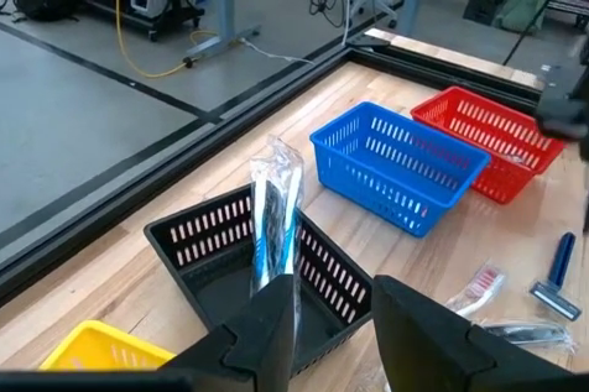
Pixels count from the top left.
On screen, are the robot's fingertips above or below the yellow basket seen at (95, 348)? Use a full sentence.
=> The robot's fingertips appear above the yellow basket seen at (95, 348) in the picture.
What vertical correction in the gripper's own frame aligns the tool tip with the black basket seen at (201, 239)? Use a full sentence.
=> The up/down move of the end effector in its own frame that lines it up with the black basket seen at (201, 239) is 6.7 centimetres down.
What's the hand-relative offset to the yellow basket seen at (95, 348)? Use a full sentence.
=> Measured from the fingertips in the gripper frame, the yellow basket seen at (95, 348) lies 13.2 centimetres left, 9.5 centimetres down and 10.2 centimetres forward.
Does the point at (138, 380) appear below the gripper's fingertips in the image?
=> Yep.
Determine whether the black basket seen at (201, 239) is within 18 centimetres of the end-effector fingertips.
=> Nope.
